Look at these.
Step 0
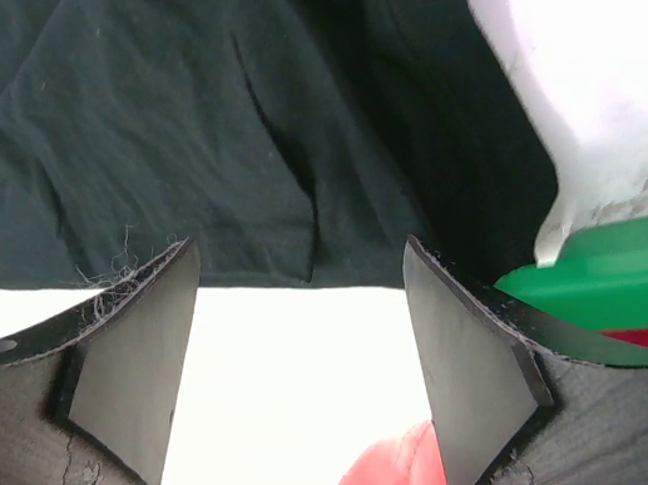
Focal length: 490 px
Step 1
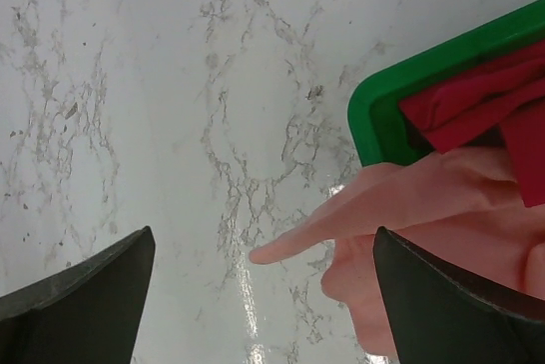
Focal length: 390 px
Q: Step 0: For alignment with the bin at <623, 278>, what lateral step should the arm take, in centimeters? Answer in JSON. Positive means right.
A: {"right_cm": 7.7}
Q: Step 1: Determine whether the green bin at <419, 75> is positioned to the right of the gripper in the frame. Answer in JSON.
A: {"answer": true}
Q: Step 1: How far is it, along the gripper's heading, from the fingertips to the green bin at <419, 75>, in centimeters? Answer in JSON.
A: {"answer_cm": 6.6}
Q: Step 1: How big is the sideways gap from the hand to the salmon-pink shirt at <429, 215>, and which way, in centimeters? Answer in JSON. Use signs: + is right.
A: {"right_cm": 6.9}
